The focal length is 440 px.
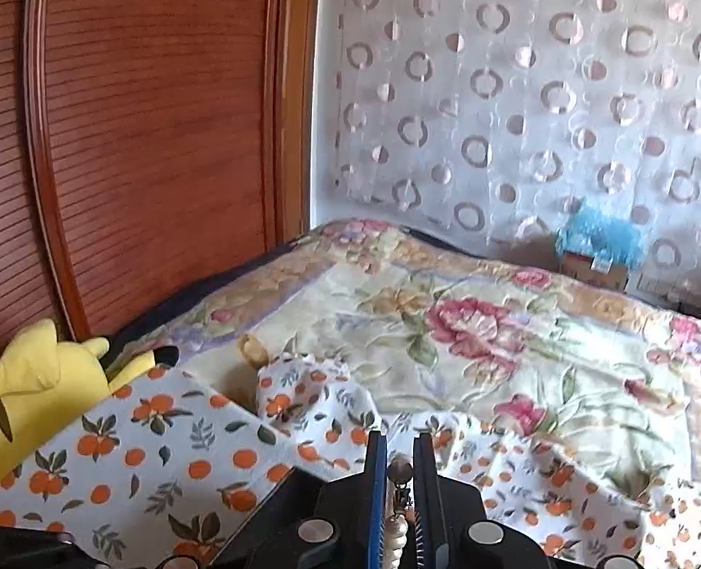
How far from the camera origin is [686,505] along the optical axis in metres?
0.504

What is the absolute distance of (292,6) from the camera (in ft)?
5.864

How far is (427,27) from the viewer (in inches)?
68.52

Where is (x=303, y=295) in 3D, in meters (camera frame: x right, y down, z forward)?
(-0.117, 0.025, 1.087)

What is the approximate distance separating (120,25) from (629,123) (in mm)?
1809

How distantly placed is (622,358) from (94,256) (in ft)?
4.121

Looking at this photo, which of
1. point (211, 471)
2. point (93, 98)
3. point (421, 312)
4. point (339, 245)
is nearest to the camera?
point (211, 471)

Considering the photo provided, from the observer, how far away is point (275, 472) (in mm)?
324

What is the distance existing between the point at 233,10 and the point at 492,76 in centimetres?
119.5

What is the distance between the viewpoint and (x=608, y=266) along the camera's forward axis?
5.083ft

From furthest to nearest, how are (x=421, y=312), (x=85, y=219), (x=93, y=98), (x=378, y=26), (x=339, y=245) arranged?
1. (x=378, y=26)
2. (x=339, y=245)
3. (x=421, y=312)
4. (x=85, y=219)
5. (x=93, y=98)

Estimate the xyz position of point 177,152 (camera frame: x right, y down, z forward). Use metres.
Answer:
(-0.428, -0.331, 0.980)

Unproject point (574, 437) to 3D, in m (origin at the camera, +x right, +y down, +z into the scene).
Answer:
(0.411, 0.276, 0.691)

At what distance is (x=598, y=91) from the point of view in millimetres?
1488

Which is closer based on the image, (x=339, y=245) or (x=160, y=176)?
(x=160, y=176)

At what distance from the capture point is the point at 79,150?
741 millimetres

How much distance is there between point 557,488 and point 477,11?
1868 millimetres

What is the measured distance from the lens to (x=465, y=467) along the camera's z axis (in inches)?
25.04

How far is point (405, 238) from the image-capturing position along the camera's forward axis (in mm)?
1420

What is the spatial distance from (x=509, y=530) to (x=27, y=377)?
0.705 meters

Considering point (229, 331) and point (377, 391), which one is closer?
point (377, 391)

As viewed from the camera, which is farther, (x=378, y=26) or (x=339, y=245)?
(x=378, y=26)

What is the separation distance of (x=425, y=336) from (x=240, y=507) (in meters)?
0.747
